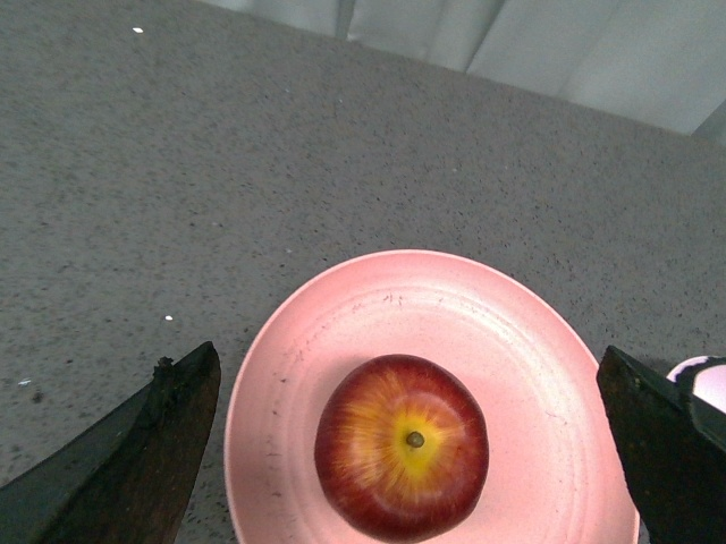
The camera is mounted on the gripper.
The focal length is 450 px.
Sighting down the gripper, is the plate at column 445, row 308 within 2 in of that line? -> no
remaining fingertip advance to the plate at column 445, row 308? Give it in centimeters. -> 16.7 cm
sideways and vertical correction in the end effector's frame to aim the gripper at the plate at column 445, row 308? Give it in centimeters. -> 4.4 cm right and 9.8 cm down
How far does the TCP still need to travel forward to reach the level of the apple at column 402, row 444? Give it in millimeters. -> 47 mm
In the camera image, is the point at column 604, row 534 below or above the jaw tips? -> below
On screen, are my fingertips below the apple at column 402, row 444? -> no
